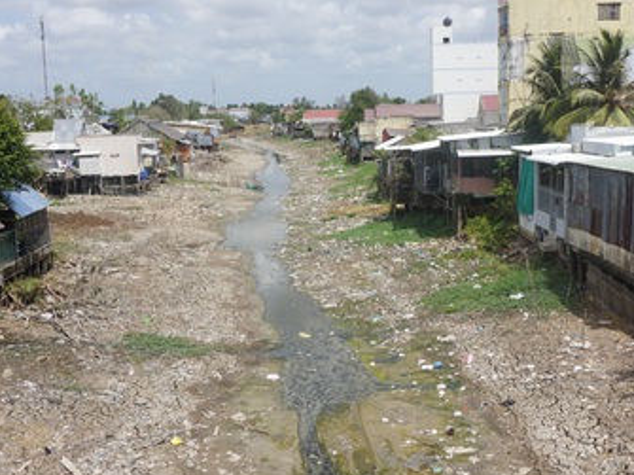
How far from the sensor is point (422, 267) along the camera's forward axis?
2557 cm

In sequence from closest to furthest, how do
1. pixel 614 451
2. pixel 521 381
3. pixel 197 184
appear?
pixel 614 451
pixel 521 381
pixel 197 184

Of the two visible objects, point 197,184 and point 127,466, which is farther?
point 197,184

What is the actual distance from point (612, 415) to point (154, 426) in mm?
7828

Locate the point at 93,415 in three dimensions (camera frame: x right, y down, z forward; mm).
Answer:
(-4016, 3199, 14834)

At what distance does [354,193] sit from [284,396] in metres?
32.4

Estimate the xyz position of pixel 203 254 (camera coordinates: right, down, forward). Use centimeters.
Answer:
(-440, 66, 3181)

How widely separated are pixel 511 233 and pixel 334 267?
6334mm

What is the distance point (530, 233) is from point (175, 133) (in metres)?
56.4

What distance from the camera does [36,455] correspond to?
13.0 meters

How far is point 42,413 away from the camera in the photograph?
14716mm

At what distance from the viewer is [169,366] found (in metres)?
17.9

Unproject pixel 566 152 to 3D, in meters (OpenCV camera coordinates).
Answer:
(6.94, -2.37, 22.54)

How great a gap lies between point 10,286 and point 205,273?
7474mm

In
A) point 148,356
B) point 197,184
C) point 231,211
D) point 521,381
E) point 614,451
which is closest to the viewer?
point 614,451

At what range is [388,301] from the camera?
74.7 ft

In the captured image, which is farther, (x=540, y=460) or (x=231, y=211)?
(x=231, y=211)

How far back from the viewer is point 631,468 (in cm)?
1173

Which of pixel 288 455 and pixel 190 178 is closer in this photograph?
pixel 288 455

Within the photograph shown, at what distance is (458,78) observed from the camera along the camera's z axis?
7507cm

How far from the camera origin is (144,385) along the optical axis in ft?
54.7

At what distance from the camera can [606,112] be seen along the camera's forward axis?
26.8m

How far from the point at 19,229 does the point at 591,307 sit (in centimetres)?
1540
